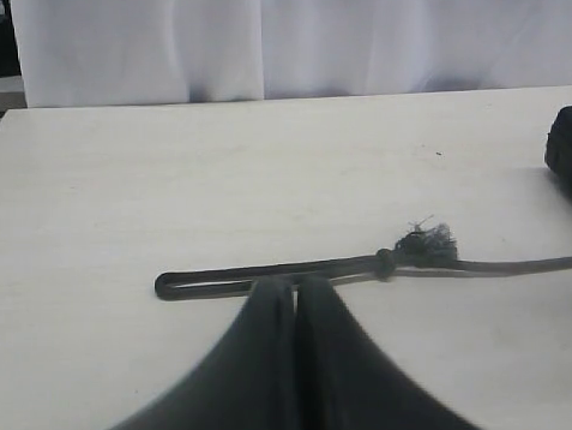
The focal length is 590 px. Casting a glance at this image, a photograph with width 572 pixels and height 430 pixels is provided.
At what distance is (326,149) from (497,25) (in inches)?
10.75

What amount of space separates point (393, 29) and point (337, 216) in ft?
0.941

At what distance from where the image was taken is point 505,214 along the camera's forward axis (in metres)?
0.497

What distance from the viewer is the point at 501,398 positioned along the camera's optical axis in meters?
0.345

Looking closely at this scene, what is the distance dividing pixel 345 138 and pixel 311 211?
0.470 feet

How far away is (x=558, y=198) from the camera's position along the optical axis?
1.692ft

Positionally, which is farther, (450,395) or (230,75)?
(230,75)

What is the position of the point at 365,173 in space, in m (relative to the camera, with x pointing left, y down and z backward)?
(-0.075, -0.039, -0.558)

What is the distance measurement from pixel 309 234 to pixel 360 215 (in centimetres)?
5.1

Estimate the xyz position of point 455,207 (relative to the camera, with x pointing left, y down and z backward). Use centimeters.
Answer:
(-14.6, -0.7, -50.7)

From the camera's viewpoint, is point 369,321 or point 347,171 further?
point 347,171

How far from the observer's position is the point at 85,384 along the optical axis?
360mm

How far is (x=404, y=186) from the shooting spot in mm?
536

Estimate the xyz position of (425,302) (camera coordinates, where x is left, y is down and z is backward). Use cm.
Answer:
(-9.7, 6.0, -41.2)

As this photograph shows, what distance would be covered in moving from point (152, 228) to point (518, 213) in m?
0.307

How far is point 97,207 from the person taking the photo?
20.40 inches

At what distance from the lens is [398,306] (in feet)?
1.339

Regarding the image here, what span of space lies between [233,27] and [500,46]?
323 mm

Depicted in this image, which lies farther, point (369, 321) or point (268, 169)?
point (268, 169)

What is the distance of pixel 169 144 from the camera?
614mm

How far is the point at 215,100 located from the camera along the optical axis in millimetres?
697
